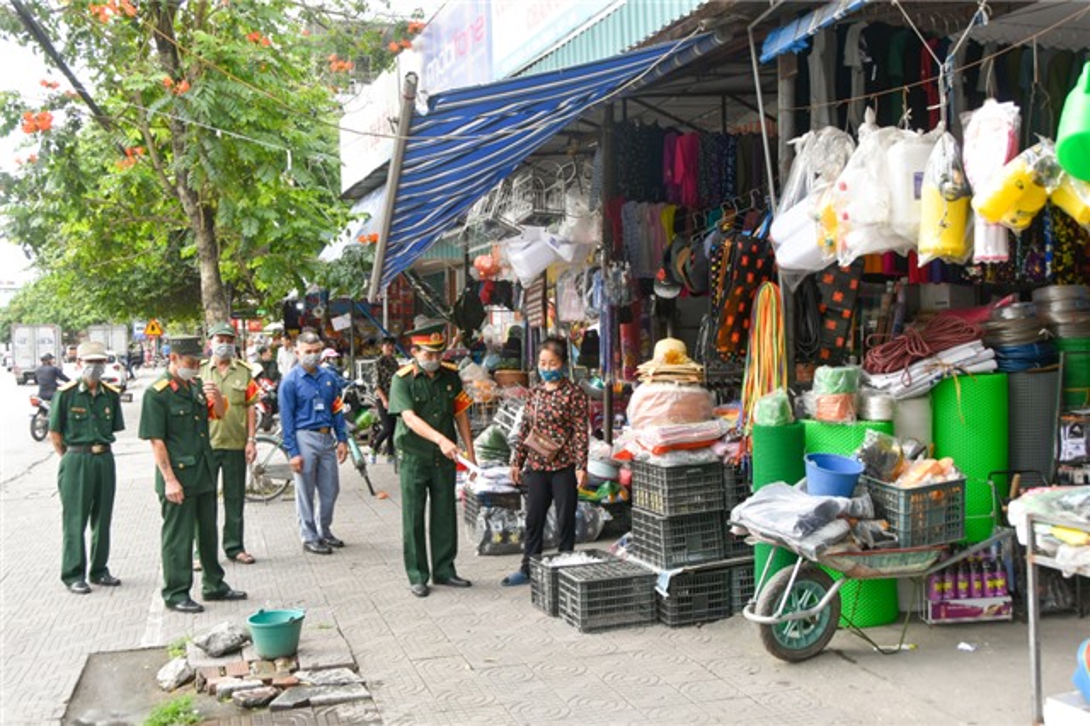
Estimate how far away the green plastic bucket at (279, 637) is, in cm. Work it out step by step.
Opposite edges: (246, 626), (302, 626)
True size ≈ 32.5 cm
Size in pixels = 302 - 246 = 56 px
Focal length ≈ 1010 px
Depth = focal length × true size / size in pixels = 1010 × 32.5 / 56 = 586.2 cm
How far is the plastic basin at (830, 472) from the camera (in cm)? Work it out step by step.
Opposite edges: (805, 472), (863, 472)
True size ≈ 31.2 cm
Size in pixels = 863 - 805 = 58 px
Depth = focal length × true size / size in pixels = 1010 × 31.2 / 58 = 543.3 cm
